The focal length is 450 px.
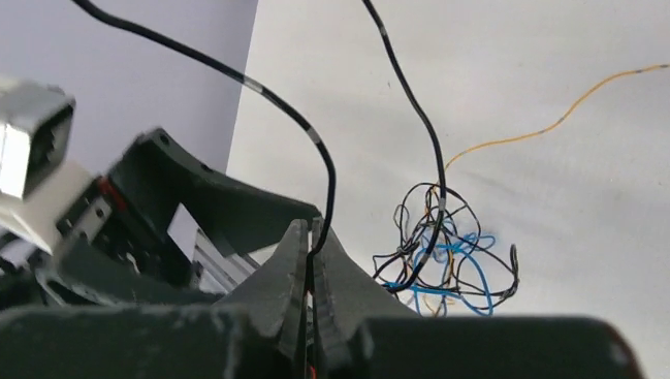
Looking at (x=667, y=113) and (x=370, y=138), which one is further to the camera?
(x=370, y=138)

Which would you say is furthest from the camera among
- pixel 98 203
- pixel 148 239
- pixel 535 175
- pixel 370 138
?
pixel 370 138

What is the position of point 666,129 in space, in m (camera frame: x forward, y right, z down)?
(0.287, 0.209, -0.038)

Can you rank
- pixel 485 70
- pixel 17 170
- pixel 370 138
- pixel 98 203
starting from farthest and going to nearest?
pixel 370 138, pixel 485 70, pixel 98 203, pixel 17 170

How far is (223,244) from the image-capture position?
0.301 metres

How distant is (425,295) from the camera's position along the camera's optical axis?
41.5cm

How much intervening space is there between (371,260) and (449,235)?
0.100m

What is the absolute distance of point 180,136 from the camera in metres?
0.675

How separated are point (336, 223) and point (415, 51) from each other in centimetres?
20.5

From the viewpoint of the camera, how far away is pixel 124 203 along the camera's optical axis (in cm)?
23.6

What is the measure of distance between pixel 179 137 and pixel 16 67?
0.227 metres

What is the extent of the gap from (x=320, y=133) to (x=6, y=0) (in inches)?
15.57

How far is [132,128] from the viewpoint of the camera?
0.626m

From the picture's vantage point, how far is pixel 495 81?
1.218 ft

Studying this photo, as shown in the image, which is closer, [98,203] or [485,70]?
[98,203]

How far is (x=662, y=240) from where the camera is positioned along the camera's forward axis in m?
0.288

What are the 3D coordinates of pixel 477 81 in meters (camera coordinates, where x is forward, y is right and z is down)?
(0.384, 0.122, -0.093)

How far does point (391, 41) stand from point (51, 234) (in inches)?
14.23

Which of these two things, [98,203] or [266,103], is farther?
[266,103]

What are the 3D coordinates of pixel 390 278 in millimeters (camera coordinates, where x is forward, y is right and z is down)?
(448, 55, 88)

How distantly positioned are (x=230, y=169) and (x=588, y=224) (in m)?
0.499

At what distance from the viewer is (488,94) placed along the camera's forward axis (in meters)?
0.375

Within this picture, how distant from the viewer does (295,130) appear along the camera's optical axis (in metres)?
0.566
